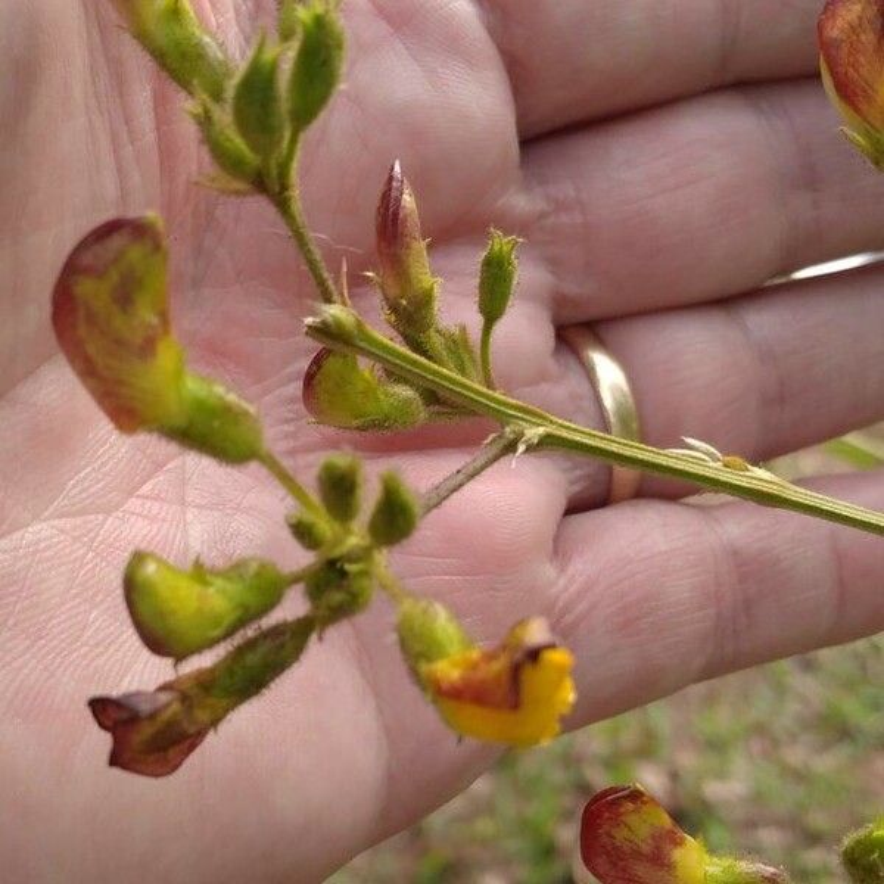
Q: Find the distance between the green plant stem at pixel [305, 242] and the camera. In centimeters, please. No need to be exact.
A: 16
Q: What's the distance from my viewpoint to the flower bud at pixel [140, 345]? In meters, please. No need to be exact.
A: 0.15
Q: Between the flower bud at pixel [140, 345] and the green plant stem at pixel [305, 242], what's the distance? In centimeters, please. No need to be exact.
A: 2
